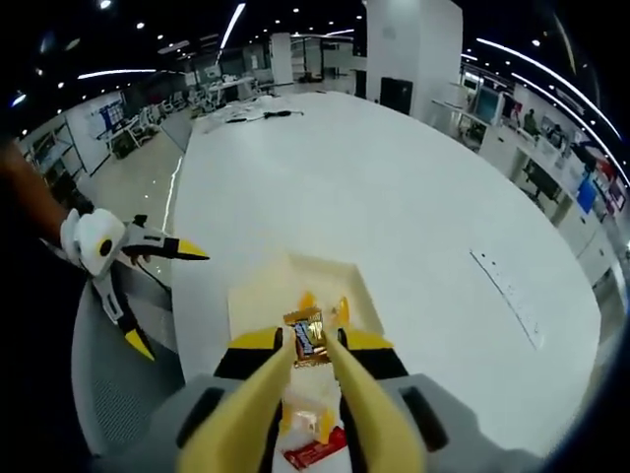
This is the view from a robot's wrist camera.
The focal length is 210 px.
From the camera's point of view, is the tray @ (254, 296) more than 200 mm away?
Yes.
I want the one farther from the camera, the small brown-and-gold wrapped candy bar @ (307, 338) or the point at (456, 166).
point at (456, 166)
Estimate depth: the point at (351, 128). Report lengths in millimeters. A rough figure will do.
774
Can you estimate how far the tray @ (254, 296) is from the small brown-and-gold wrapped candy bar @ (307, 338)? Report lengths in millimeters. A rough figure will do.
203
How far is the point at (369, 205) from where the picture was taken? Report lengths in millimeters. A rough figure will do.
446
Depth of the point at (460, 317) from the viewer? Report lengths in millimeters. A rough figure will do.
264
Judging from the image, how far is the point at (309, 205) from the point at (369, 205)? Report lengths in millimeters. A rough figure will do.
134
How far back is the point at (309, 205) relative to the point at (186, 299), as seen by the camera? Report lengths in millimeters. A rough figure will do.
144
